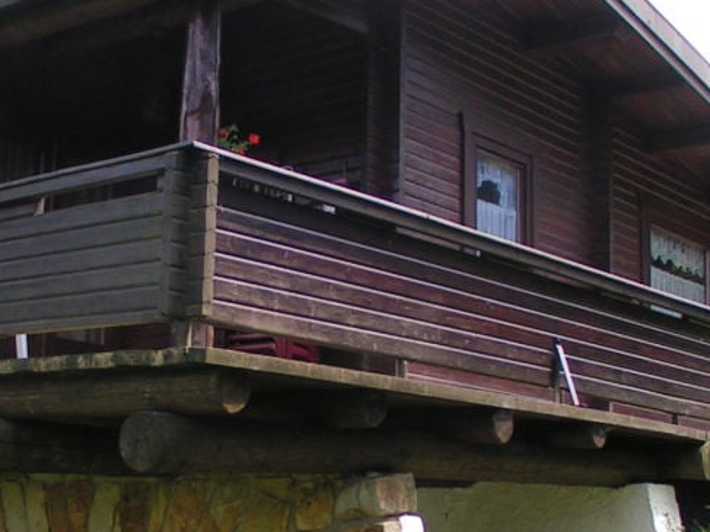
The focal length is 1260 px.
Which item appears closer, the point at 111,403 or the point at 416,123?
the point at 111,403

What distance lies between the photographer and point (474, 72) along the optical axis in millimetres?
10874

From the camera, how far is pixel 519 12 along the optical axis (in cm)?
1131

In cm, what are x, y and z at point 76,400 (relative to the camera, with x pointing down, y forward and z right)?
(77, 710, -160)

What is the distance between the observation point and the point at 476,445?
9088mm

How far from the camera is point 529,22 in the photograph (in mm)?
11547

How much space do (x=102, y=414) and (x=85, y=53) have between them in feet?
12.3

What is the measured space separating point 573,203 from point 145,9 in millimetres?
5127

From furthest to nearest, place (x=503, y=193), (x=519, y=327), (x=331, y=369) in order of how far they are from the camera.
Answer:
(x=503, y=193)
(x=519, y=327)
(x=331, y=369)

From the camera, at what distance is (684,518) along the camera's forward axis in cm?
1270

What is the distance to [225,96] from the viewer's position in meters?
10.9

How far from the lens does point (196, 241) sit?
6.55 m

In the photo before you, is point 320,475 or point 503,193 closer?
point 320,475

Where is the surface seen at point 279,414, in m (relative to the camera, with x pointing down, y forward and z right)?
(0.89, 7.50, -0.45)

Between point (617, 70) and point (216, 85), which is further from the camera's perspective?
point (617, 70)

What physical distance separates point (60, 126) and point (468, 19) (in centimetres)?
376

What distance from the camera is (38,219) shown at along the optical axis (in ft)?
23.9

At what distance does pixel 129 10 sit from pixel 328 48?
213 cm

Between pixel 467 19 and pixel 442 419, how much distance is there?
3.82 metres

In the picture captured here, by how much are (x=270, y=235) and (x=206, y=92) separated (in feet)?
4.10

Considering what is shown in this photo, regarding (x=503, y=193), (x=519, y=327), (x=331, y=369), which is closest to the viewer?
(x=331, y=369)

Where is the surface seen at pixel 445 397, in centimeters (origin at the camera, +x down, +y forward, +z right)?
(81, 780, 55)

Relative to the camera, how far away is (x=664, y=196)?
46.7ft
